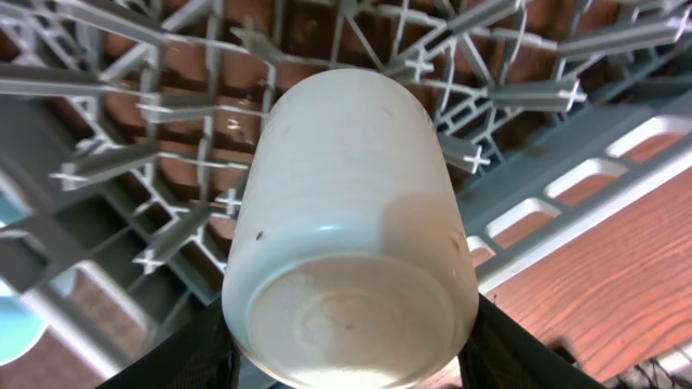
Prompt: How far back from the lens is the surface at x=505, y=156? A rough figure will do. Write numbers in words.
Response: Two hundred fifty-three millimetres.

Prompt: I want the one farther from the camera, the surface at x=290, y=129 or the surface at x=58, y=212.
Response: The surface at x=58, y=212.

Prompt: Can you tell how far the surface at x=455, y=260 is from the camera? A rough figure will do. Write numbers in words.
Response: Seventy-seven millimetres.

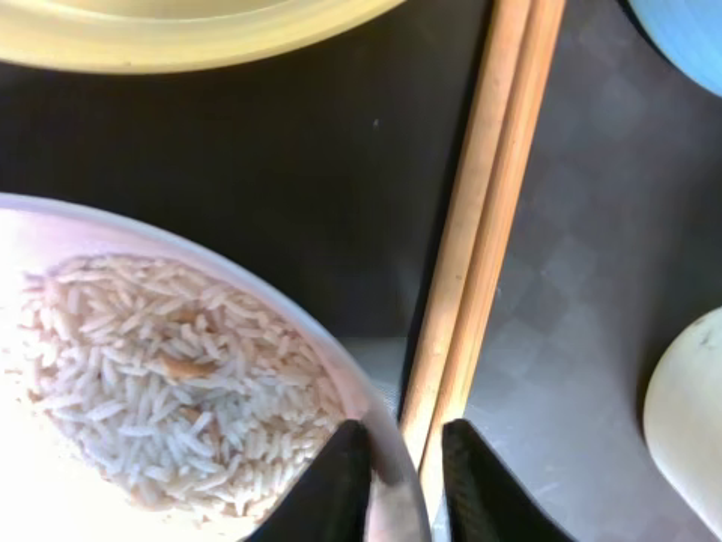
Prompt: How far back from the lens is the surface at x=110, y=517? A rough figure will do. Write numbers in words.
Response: One hundred six millimetres.

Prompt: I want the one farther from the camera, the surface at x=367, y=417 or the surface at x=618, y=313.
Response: The surface at x=618, y=313.

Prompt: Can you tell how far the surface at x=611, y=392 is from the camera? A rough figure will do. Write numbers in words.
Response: One hundred thirty-one millimetres.

